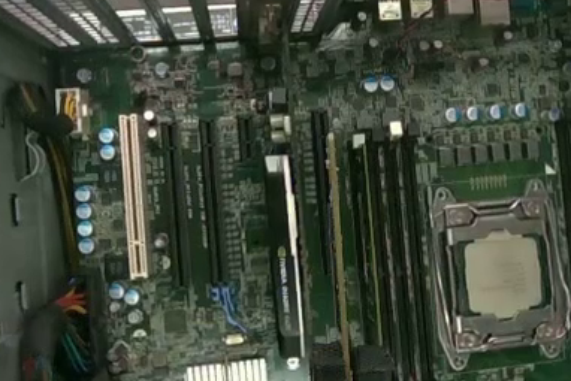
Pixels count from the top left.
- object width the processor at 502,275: 4.5 cm
